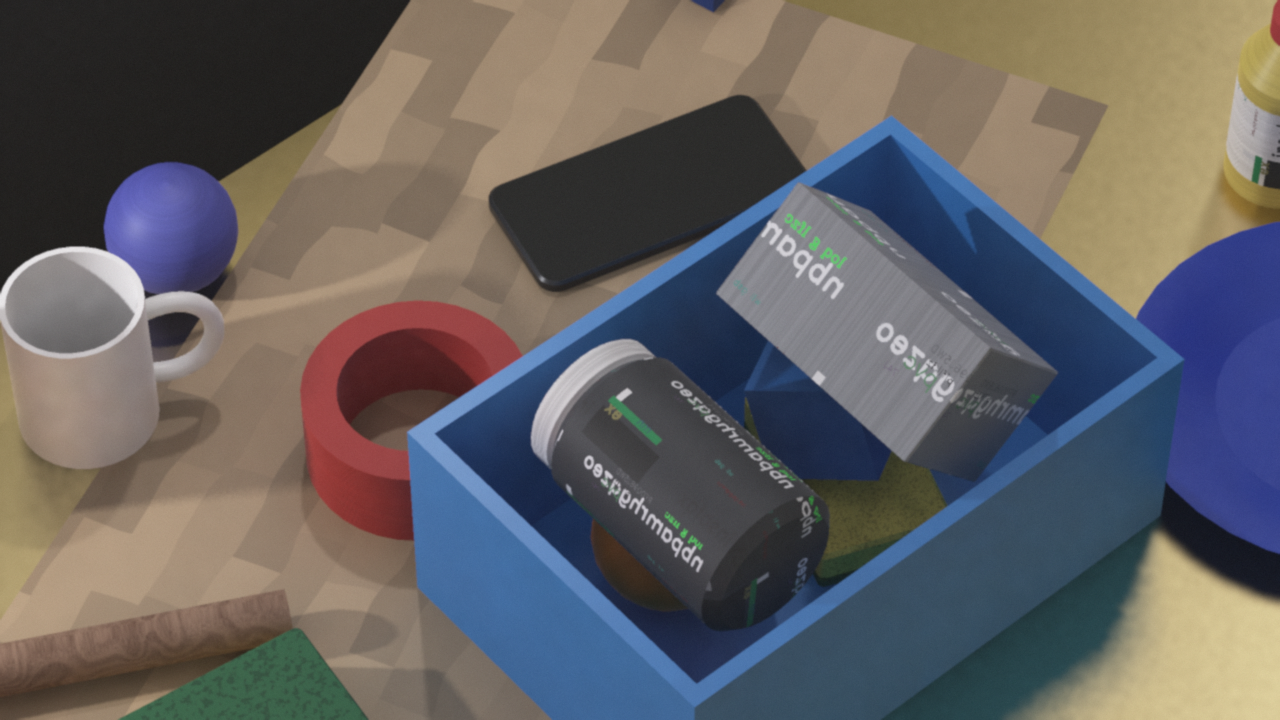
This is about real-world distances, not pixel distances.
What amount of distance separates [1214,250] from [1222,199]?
55 millimetres

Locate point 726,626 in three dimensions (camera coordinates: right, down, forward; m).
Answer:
(0.039, 0.119, 1.960)

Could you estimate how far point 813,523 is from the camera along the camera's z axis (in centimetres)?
195.5

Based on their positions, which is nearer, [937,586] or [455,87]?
[937,586]

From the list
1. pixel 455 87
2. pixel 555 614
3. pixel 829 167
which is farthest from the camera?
pixel 455 87

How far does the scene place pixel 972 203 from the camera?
6.858 ft

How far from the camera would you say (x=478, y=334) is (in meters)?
2.132

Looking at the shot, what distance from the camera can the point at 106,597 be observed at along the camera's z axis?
2.092 metres

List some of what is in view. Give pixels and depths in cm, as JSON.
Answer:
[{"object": "phone", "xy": [643, 192], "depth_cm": 224.3}]

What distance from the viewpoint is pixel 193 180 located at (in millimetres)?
2174

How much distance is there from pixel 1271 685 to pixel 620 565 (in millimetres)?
312

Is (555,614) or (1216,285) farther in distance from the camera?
(1216,285)

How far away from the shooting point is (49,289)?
2132 millimetres

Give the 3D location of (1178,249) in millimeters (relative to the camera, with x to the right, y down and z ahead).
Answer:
(274, -56, 2230)

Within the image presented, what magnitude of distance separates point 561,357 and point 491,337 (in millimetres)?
101

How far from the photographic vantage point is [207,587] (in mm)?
2096

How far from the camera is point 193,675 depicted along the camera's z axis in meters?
2.063

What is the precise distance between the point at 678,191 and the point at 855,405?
28.5 centimetres
